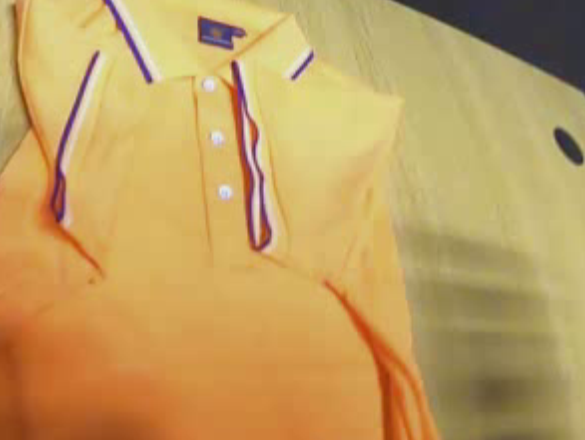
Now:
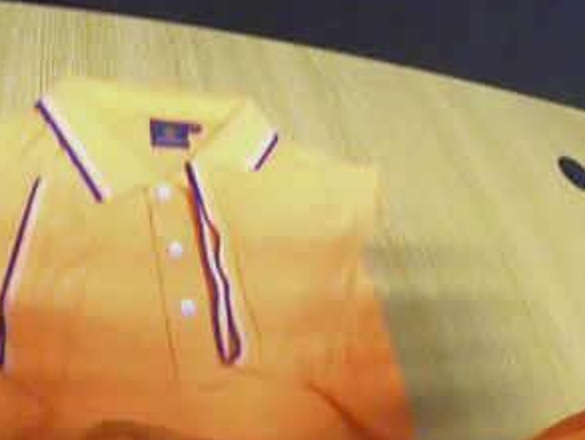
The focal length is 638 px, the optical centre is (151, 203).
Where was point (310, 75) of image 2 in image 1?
[343, 7]
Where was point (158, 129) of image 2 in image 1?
[206, 27]
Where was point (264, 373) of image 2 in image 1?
[289, 264]
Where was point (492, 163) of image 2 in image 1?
[496, 120]
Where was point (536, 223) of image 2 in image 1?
[529, 183]
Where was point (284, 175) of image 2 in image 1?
[317, 89]
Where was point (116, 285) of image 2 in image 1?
[162, 161]
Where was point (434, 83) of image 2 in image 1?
[453, 38]
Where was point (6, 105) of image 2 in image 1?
out of view
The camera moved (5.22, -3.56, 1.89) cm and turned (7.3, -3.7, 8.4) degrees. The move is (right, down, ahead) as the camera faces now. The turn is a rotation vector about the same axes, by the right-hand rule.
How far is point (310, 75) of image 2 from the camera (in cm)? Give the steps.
Same point in image 1: (343, 7)
Lens distortion: too large to triangulate
Depth ≈ 59.2 cm
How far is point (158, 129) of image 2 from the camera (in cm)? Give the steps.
Same point in image 1: (206, 27)
Lens distortion: too large to triangulate
Depth ≈ 48.0 cm
